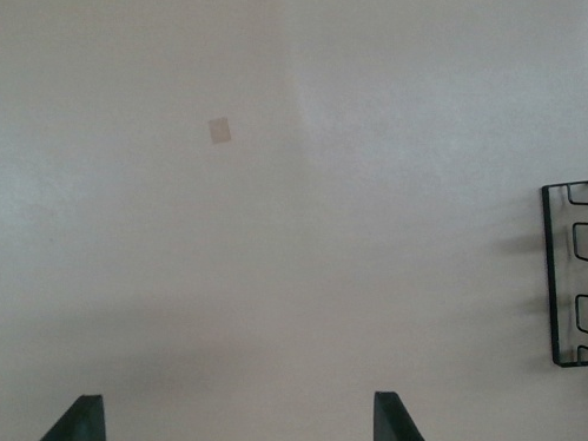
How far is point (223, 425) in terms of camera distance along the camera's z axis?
0.57 meters

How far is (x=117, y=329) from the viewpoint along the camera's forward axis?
56.0 centimetres

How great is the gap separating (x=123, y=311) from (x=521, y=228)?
50.6 cm

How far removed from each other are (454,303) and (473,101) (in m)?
0.25

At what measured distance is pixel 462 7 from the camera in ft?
1.86

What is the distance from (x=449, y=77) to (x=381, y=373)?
37.4 cm

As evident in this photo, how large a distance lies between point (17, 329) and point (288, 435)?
36.9 cm

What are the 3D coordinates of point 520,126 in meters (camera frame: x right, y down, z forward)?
(0.276, -0.114, 0.573)

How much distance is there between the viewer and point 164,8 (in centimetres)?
55.3

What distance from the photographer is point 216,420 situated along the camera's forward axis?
56.6 centimetres

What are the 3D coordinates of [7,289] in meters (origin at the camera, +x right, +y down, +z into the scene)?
(-0.362, 0.087, 0.554)

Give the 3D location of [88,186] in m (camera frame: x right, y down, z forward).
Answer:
(-0.256, -0.042, 0.555)

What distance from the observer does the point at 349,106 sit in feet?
1.85

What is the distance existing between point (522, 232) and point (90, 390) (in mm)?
576

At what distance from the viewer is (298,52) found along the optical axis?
1.840 ft

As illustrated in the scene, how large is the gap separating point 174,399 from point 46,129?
14.73 inches

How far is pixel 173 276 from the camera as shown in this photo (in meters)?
0.56

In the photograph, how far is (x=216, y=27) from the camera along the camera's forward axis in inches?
21.90
